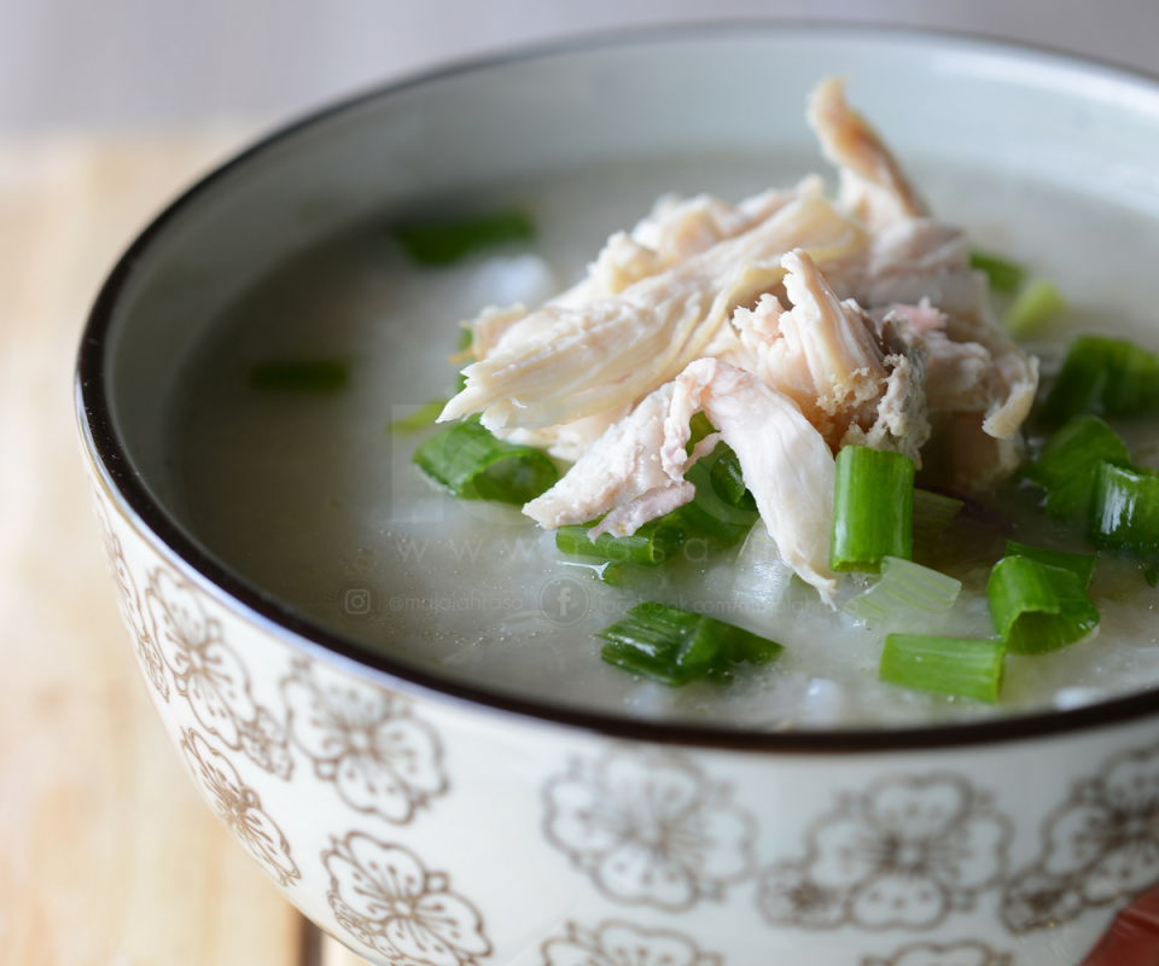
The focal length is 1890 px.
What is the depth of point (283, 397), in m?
0.21
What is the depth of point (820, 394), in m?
0.17
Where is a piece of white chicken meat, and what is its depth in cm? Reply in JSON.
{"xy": [642, 327], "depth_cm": 18.3}
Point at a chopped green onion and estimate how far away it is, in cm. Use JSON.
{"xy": [679, 645], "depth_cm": 16.6}
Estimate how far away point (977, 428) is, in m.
0.19
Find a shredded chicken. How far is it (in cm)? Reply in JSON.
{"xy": [758, 354], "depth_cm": 17.7}
